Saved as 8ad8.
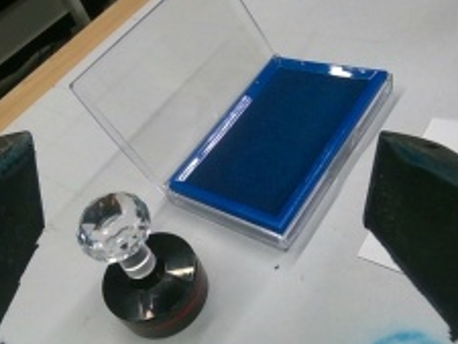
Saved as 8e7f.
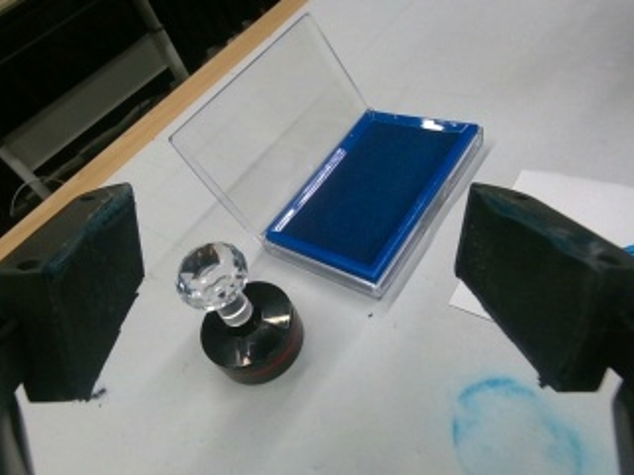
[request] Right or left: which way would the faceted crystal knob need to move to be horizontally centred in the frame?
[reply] Right.
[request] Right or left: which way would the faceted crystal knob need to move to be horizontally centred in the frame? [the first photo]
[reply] Right.
